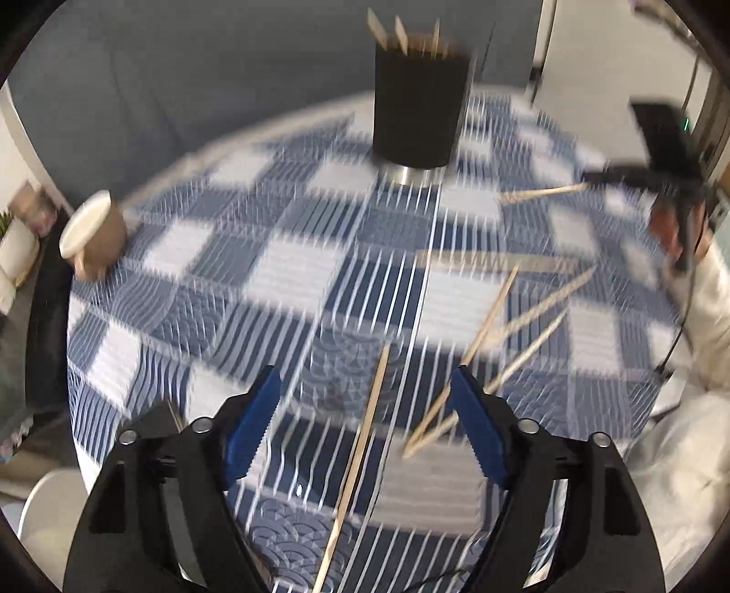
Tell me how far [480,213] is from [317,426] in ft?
0.833

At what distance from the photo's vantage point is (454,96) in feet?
0.675

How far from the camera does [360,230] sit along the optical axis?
0.842ft

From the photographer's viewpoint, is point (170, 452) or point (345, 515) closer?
point (170, 452)

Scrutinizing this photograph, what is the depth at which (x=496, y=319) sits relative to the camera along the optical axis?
0.689 ft

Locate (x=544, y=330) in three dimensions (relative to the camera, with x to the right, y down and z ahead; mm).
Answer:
(155, 28, 204)

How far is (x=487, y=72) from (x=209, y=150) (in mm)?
662

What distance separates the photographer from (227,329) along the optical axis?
0.203m

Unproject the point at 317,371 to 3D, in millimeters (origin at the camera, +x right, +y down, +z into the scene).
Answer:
(-32, 51, 189)

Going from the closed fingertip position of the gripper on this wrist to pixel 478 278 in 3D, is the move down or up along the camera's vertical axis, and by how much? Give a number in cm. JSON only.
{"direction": "up", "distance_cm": 5.1}

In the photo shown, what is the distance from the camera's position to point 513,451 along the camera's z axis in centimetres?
6.4

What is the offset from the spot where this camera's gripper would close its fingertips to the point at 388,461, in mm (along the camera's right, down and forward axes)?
(16, 69, 27)

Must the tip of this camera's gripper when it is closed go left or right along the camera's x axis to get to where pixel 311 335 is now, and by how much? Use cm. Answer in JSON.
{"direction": "left", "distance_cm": 3.7}

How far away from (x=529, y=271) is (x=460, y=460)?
18.2 cm

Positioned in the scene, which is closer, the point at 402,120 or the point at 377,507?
the point at 377,507

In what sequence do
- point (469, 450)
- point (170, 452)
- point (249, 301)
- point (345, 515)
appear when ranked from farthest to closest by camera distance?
point (249, 301) → point (469, 450) → point (345, 515) → point (170, 452)

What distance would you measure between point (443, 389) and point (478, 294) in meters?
0.087

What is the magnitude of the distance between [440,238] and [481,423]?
0.656 feet

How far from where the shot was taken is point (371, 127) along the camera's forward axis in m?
0.371

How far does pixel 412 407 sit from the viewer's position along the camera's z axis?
0.176m

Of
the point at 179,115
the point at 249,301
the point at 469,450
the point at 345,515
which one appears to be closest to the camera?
the point at 345,515

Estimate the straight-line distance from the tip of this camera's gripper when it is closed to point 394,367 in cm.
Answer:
6.6

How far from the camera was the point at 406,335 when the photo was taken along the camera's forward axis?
0.204 m

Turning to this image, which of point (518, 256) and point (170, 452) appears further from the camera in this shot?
point (518, 256)

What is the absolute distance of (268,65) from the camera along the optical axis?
300 mm

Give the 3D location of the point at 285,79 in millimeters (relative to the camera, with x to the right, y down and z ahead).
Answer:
(-124, -346, 336)

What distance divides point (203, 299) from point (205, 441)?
0.604ft
